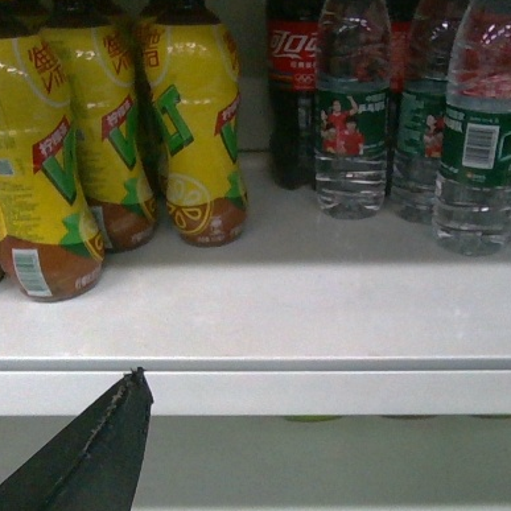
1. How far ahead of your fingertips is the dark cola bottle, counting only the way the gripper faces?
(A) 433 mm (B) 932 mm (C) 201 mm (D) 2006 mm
(A)
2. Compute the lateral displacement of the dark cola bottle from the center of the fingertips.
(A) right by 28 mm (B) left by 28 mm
(B)
